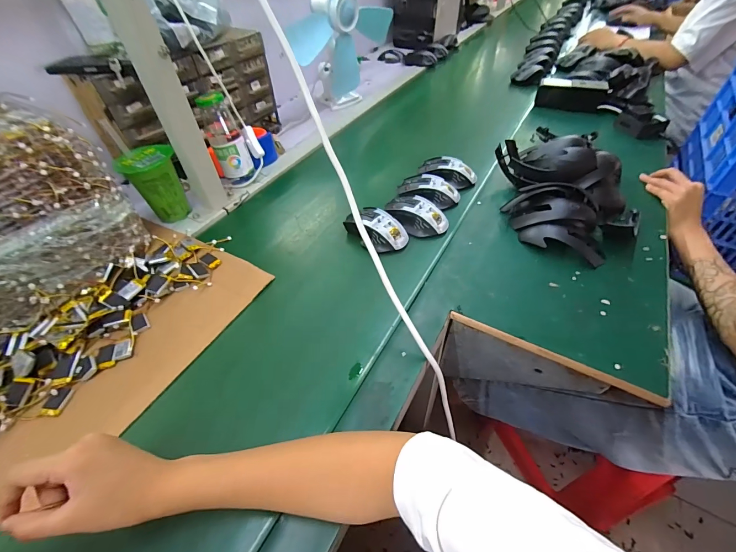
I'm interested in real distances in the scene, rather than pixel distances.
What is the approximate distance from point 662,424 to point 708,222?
69.3 cm

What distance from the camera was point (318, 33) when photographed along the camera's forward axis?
0.859m

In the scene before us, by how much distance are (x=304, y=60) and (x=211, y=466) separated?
0.876 m

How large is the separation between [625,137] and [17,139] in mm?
1111

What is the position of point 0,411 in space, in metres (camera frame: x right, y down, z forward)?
(-0.421, 0.155, 0.381)

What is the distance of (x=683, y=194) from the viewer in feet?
1.905

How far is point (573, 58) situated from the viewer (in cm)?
115.7

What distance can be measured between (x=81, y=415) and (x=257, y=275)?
266 millimetres

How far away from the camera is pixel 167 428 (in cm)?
34.6

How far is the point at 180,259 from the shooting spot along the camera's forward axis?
552mm

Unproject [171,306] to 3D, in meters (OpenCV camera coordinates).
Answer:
(-0.291, 0.045, 0.493)

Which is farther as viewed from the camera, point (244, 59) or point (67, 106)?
point (244, 59)

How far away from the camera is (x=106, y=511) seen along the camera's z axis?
24.6 cm

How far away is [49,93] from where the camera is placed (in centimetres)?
58.9

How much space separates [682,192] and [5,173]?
1004 mm

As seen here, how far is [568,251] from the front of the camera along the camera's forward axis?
1.677 ft

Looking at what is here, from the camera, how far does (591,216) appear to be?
52.4 cm

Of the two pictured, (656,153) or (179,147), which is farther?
(656,153)

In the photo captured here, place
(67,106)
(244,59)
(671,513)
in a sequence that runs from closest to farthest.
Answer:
(67,106) → (244,59) → (671,513)

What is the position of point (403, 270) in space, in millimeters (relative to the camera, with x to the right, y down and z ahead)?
(55, -9, 526)

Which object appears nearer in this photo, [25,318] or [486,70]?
[25,318]

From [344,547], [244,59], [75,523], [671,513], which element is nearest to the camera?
[75,523]

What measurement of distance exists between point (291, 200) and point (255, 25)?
0.634 metres
